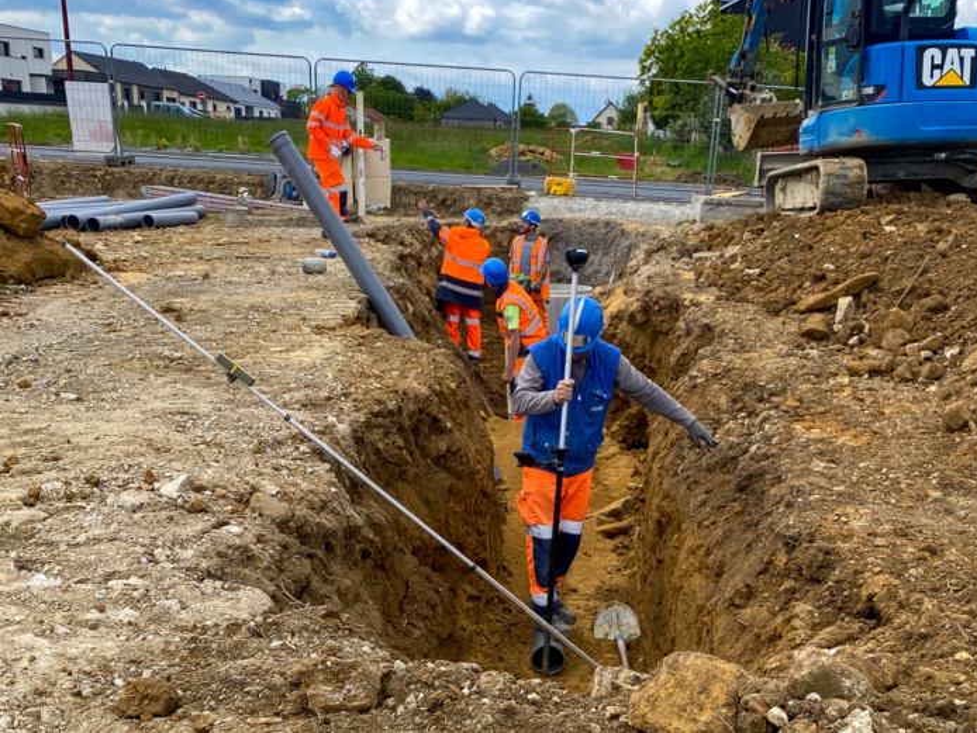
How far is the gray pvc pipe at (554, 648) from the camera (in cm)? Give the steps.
Edges: (538, 627), (538, 673)
Physical size ≈ 28.3 cm
Size in pixels = 673 - 627 = 46 px
Focal length ≈ 800 px
Distance from the camera = focal length * physical size / size in pixels = 800 * 28.3 / 46 = 492.2 cm
